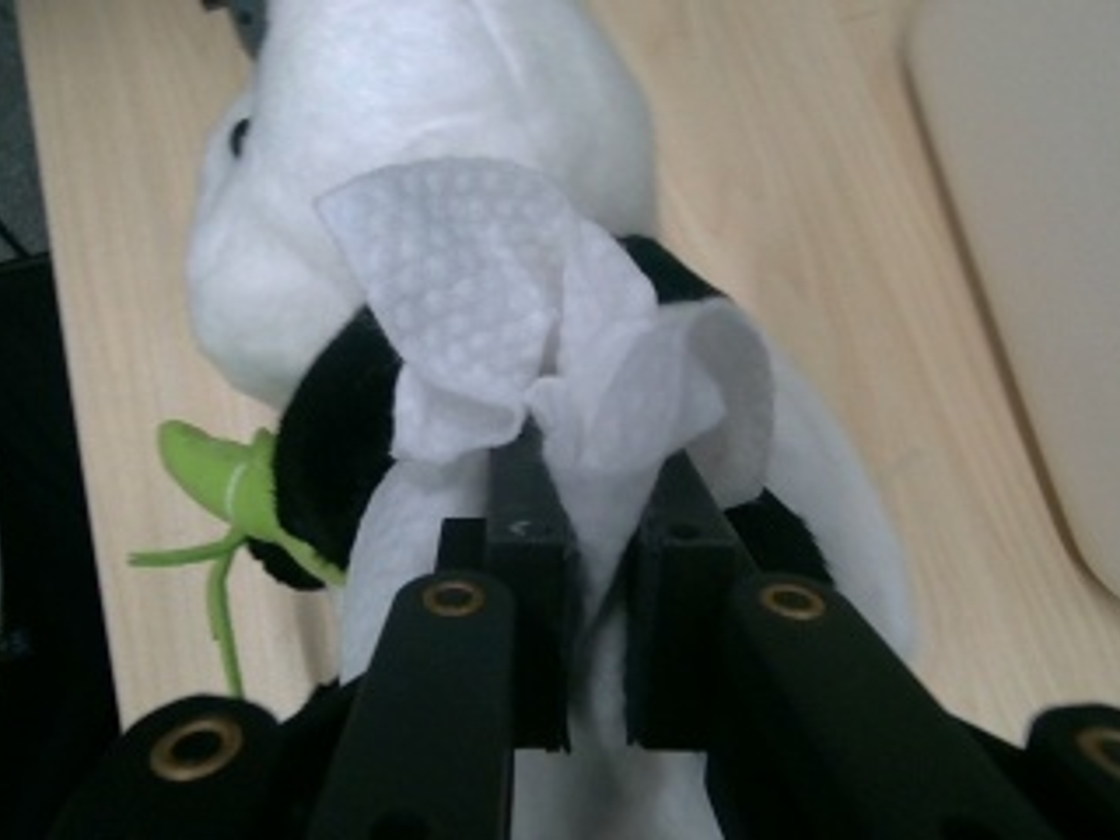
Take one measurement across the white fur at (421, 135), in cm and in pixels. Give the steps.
Physical size ≈ 9.8 cm
Edges: (195, 241), (611, 47)
Size in pixels = √((611 − 195)² + (241 − 47)²) = 459 px
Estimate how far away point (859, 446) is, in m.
0.259
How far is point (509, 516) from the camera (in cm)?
8.2
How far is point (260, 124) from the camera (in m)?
0.155
